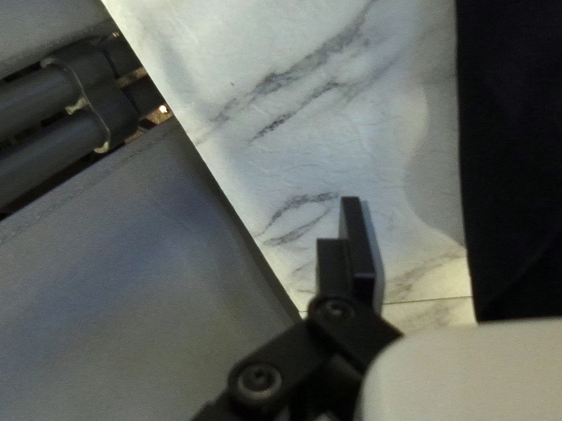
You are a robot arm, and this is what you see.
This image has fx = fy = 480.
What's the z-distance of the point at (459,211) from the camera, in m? 0.20
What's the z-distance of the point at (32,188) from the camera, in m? 0.22
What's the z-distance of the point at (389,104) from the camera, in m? 0.19
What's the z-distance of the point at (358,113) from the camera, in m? 0.20
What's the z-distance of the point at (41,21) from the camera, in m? 0.23
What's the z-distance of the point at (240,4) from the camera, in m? 0.20
